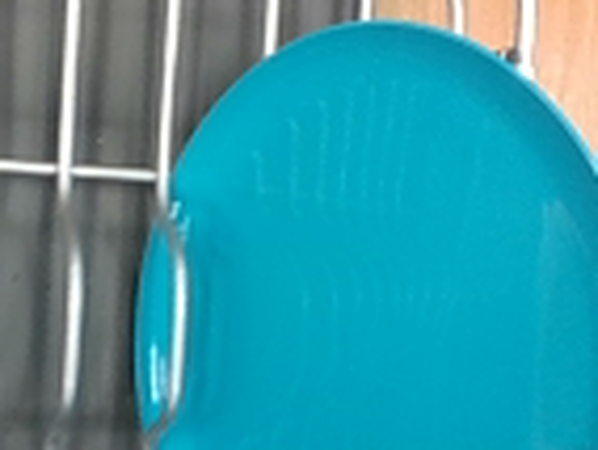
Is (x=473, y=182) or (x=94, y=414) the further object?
(x=94, y=414)

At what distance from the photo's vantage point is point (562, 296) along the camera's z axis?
313 millimetres

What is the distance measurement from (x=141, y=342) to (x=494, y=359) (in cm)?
11.7

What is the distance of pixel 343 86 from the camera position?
1.145ft

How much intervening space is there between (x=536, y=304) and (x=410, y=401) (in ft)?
0.155

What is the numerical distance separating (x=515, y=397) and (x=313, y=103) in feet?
0.317

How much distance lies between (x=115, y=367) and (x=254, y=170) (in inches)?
3.29

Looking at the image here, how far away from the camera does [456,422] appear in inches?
13.14

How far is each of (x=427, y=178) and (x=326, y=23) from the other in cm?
10.3

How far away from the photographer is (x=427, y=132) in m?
0.337

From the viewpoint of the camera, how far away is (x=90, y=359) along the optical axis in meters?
0.402

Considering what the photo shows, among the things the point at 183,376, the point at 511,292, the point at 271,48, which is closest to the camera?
the point at 511,292

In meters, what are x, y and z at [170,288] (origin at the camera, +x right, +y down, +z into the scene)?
(-0.039, 0.019, 0.390)

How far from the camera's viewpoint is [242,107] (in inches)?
14.47

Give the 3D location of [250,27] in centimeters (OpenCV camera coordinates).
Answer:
(-1.6, -6.4, 41.7)

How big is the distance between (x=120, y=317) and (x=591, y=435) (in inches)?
6.37

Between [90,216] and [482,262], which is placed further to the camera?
[90,216]

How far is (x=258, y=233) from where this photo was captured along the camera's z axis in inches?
14.69

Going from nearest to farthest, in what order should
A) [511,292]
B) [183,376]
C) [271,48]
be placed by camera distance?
[511,292]
[183,376]
[271,48]

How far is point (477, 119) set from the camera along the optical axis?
0.327 metres

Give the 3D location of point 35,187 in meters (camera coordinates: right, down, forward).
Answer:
(-0.082, -0.012, 0.395)

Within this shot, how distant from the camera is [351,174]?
35.3 cm

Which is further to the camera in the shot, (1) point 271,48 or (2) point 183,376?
(1) point 271,48
